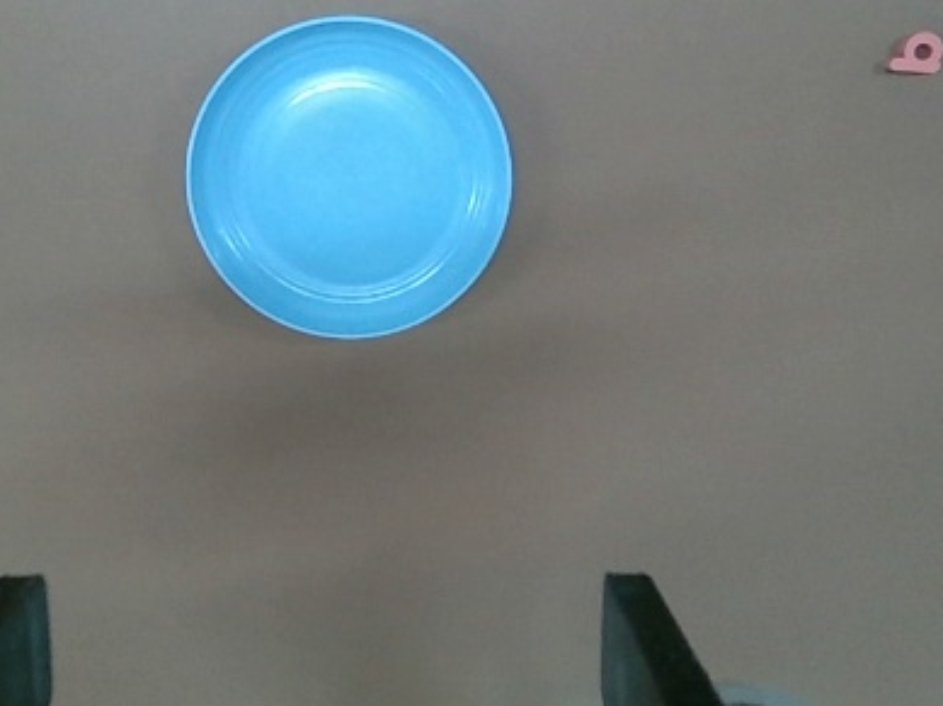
Compute the distance between the fingertips and the blue plate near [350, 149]. (in cm) Just the number. Answer: 44
